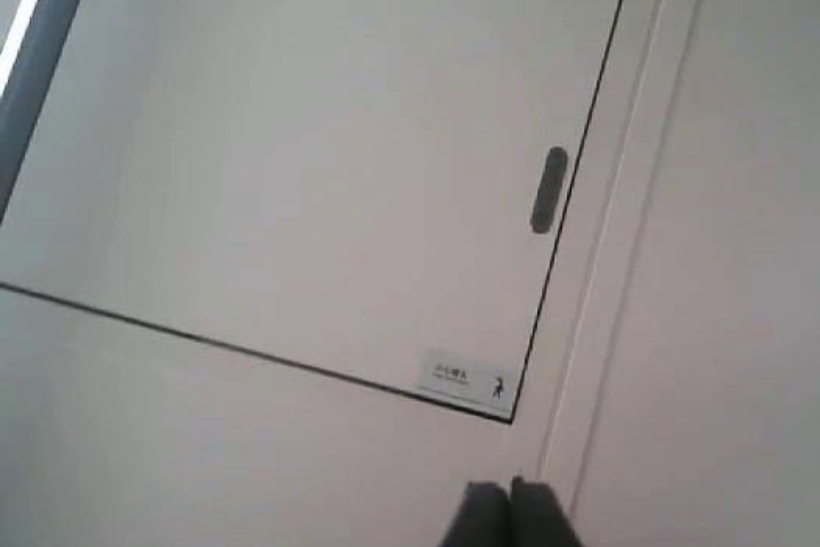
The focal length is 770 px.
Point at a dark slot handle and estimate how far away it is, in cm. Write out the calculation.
Pixel: (547, 189)
Endpoints: (537, 234), (561, 148)
Span in the image = sqrt((561 - 537)**2 + (234 - 148)**2) = 89 px
True span ~ 13.0 cm
Depth = focal length * true span / span in the image = 770 * 13.0 / 89 = 112.5 cm
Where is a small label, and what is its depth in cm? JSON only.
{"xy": [466, 378], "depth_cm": 104.8}
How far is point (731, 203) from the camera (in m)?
1.128
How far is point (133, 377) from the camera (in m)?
0.978
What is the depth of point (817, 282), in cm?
113.0
